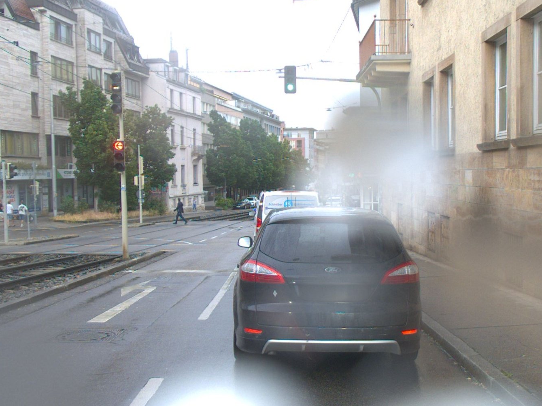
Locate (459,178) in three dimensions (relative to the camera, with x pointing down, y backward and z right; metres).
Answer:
(-0.49, -13.55, 3.96)

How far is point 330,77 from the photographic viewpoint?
24.5 meters

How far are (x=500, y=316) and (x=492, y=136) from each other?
4.66 m

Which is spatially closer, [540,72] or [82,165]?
[540,72]

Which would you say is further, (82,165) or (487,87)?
(82,165)

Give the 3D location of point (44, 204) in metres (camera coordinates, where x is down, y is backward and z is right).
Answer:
(0.15, -55.39, -18.76)

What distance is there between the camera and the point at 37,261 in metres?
21.0

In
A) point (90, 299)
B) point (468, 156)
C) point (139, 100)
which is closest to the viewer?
point (90, 299)

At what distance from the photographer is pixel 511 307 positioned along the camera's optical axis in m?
8.47

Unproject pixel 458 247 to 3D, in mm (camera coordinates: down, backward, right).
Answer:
(911, -13727, 3994)

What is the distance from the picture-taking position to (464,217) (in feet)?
43.3

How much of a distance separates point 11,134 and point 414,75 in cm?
4150

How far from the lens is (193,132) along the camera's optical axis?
264ft

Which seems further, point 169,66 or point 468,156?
point 169,66

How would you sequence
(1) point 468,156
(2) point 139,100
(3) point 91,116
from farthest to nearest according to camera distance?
(2) point 139,100
(3) point 91,116
(1) point 468,156

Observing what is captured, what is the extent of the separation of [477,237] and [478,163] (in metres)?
1.36

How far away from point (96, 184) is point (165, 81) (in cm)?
2086

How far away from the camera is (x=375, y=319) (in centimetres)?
546

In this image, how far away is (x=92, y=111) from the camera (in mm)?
53694

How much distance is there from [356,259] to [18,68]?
5165cm

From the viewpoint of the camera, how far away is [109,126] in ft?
176

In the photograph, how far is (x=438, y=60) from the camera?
15266mm

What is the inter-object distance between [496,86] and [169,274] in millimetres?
7898
